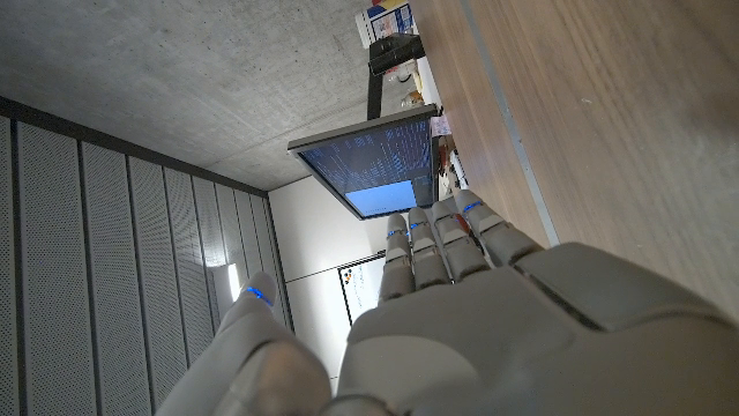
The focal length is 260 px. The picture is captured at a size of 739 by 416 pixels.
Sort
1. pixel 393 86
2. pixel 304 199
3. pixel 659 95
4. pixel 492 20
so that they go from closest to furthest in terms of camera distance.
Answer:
pixel 659 95 → pixel 492 20 → pixel 393 86 → pixel 304 199

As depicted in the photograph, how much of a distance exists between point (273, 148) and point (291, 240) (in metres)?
0.874

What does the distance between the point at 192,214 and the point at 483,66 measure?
1.909 meters

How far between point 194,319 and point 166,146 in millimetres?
960

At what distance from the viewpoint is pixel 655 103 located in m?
0.113

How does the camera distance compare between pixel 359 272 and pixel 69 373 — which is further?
pixel 359 272

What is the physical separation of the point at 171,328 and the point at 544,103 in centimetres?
175.5

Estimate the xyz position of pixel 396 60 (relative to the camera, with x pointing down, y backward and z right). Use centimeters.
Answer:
(-38.3, -66.5, 6.7)

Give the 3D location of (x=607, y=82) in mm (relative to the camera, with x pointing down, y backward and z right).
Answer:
(-66, -133, 124)

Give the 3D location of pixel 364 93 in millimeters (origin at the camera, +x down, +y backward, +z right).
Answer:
(-710, -1547, -39)

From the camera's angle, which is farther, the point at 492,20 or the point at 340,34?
the point at 340,34

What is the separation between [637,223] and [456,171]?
2.017 ft

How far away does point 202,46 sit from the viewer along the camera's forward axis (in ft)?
3.412

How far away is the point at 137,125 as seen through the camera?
1331 millimetres

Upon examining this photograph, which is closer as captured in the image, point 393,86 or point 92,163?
point 92,163

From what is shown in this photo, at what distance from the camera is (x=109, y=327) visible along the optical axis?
1106 millimetres

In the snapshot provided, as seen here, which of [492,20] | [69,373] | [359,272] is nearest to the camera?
[492,20]

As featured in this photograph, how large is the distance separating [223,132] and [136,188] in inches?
20.89

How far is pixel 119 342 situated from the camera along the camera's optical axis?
1124mm

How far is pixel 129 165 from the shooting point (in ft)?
4.578

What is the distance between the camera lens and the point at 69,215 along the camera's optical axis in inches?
43.24

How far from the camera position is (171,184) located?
1.602 metres

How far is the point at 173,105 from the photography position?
4.169 ft
